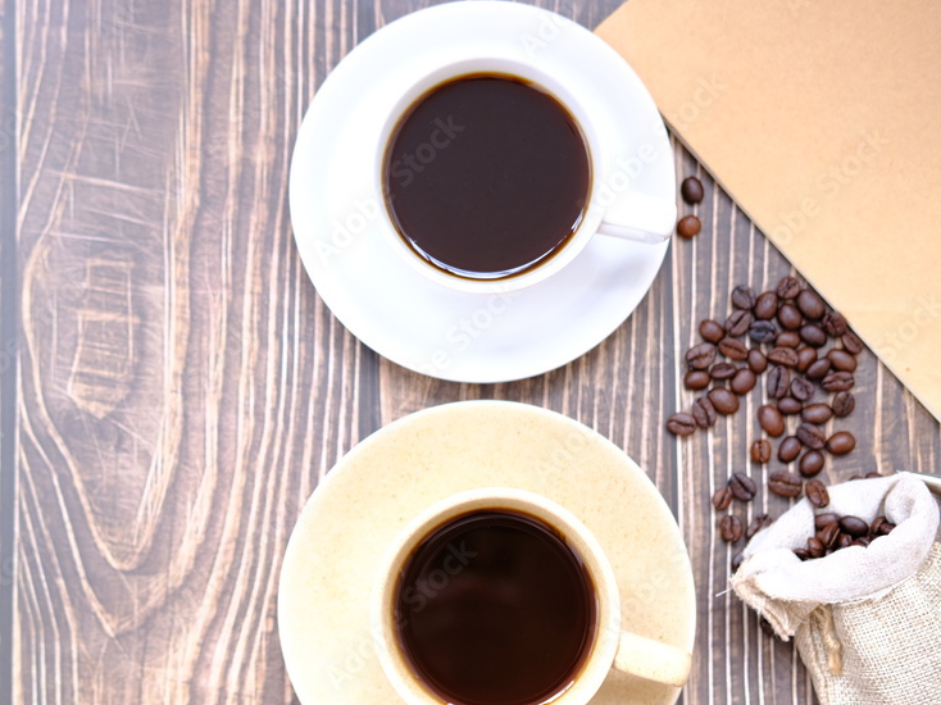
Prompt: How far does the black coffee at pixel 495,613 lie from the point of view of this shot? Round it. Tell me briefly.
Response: Maybe 20 in.

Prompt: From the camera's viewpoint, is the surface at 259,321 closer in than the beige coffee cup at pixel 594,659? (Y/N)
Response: N

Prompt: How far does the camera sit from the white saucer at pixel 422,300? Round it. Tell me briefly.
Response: Roughly 21 in from the viewpoint.

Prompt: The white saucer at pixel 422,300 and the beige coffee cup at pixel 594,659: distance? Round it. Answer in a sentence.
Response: I get 6 in.

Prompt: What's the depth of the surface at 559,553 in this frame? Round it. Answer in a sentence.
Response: That's 20 in.

